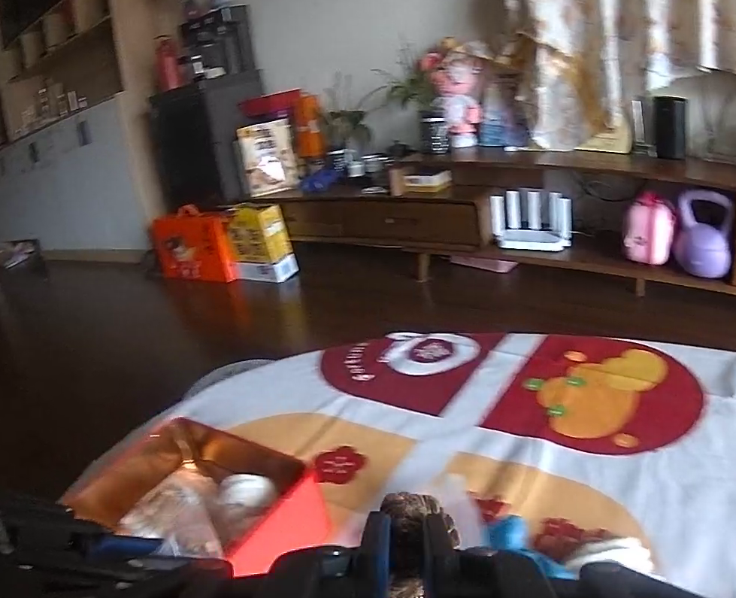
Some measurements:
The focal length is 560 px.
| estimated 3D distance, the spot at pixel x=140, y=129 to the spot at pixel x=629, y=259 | 2.41 meters |
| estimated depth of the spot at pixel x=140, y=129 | 2.72 meters |
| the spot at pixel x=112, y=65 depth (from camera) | 2.83 meters |
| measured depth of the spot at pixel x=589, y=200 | 1.91 meters |
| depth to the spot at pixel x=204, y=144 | 2.38 meters |
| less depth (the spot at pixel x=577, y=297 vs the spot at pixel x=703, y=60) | The spot at pixel x=703, y=60 |
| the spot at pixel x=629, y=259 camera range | 1.67 meters |
